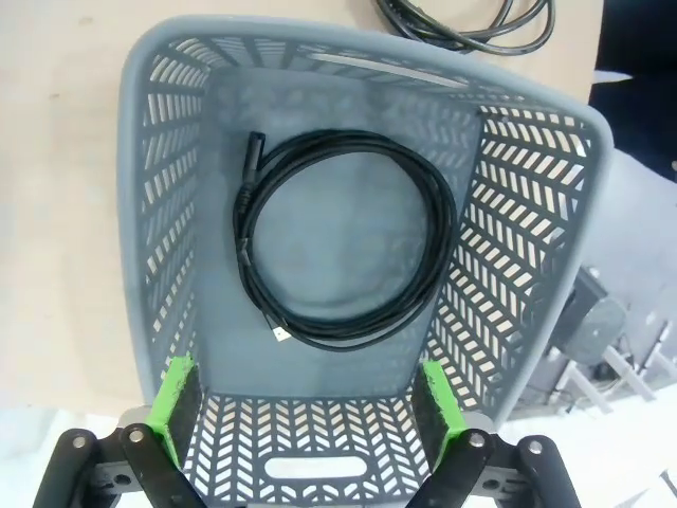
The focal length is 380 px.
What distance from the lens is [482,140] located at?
264 mm

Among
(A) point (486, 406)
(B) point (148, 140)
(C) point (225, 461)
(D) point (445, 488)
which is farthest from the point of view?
(C) point (225, 461)

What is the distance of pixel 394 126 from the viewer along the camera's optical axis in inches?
10.02

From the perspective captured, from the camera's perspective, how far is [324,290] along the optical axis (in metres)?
0.303

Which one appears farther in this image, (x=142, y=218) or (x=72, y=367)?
(x=72, y=367)

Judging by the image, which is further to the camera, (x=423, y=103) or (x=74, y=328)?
(x=74, y=328)

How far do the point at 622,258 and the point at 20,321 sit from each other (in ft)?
6.945

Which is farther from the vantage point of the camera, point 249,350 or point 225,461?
point 249,350

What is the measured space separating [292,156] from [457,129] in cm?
12.2

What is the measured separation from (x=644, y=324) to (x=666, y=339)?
0.457 metres

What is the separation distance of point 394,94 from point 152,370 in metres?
0.226

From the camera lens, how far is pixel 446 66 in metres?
0.132

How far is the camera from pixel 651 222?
148.8 cm

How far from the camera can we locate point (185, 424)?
0.345 feet

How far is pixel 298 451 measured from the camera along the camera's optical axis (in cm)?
29.6

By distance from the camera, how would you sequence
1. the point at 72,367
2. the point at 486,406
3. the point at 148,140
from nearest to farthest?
the point at 148,140, the point at 486,406, the point at 72,367

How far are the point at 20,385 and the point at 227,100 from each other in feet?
1.222

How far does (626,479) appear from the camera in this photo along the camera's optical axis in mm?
1152

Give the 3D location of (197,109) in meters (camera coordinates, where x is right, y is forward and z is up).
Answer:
(-0.087, 0.212, 0.094)

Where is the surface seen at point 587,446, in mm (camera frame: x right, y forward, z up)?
(1222, 1457, -901)

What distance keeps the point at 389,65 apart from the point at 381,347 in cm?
24.6

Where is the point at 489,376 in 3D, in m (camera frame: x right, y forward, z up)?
(0.104, 0.245, -0.079)

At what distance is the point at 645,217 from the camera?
1.469 m
